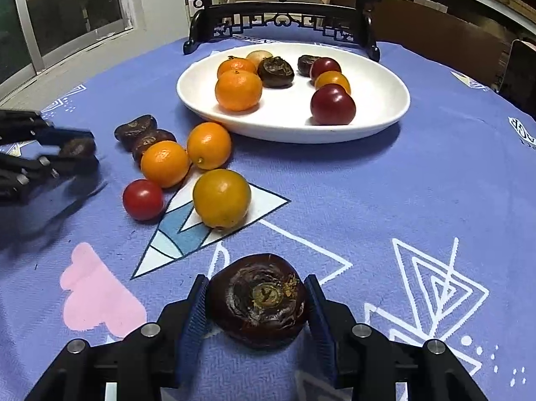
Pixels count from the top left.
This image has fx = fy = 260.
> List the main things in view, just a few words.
Fruit, dark brown pieces, white plate, patterned blue cloth, chair, black grippers
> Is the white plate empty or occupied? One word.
Occupied
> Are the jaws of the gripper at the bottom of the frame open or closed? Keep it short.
Partly open, around a dark round item
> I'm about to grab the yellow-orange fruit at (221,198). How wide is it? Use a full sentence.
A gripper closing on the yellow-orange fruit at (221,198) needs an opening of about 3.6 cm.
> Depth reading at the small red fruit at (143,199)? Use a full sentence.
The distance between the camera and the small red fruit at (143,199) comes out to 15.7 cm.
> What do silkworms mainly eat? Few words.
Mulberry leaves
